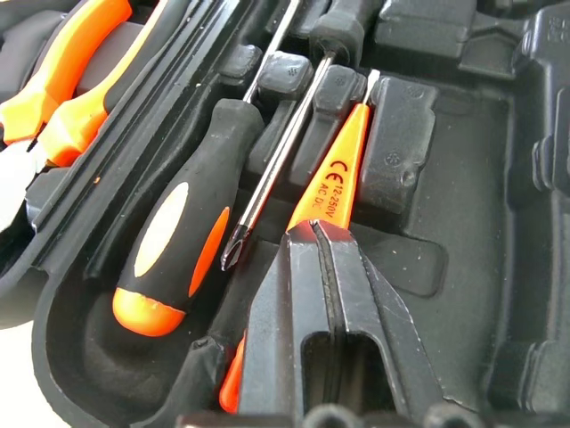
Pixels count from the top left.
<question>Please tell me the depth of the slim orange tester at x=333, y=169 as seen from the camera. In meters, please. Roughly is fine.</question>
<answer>0.11 m</answer>
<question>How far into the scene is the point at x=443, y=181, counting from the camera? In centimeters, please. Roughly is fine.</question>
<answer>13 cm</answer>
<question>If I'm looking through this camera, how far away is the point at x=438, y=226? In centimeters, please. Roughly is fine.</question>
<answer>12 cm</answer>
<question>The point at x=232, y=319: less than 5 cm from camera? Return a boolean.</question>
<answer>False</answer>
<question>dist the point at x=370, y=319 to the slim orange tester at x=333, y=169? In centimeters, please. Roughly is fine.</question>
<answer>5 cm</answer>
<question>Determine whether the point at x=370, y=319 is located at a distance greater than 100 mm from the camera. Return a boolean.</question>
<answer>False</answer>
